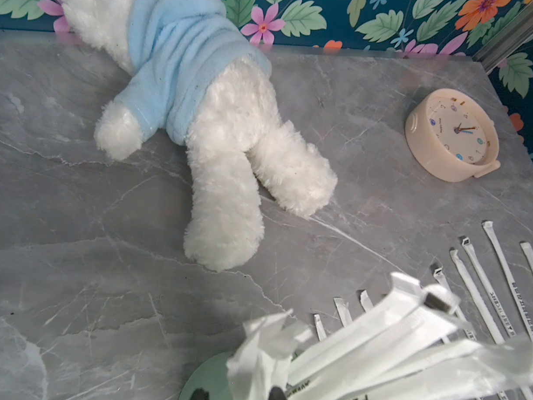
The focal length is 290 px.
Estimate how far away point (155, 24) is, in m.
0.244
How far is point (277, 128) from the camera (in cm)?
29.5
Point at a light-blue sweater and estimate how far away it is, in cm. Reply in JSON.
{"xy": [184, 41], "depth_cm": 24.3}
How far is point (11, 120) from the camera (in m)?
0.294
